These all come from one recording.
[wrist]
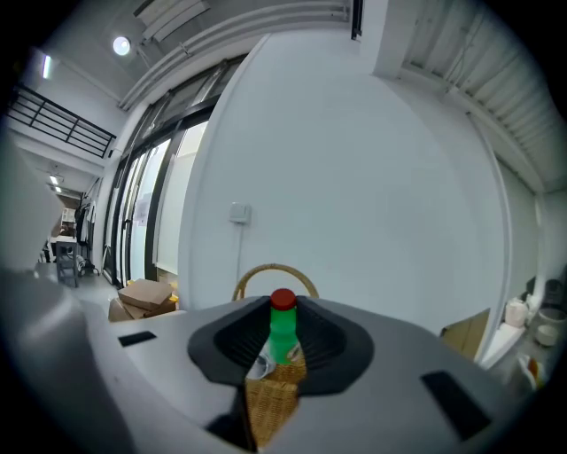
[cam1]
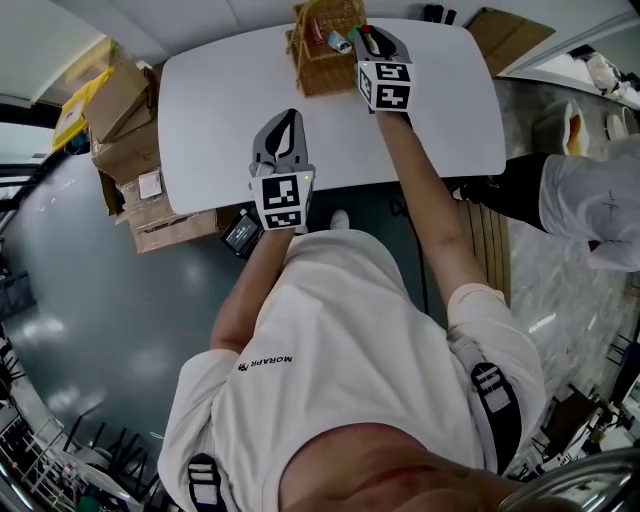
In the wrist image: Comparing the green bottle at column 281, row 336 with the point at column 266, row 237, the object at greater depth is the point at column 266, row 237.
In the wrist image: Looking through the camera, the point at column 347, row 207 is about fifty-one centimetres away.
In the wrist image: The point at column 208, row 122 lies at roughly sixty-nine centimetres from the camera.
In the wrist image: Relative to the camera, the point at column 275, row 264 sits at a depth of twenty-one centimetres.
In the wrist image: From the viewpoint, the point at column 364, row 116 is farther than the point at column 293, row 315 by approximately forty-three centimetres.
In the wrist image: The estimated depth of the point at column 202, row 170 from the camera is sixty-four centimetres.
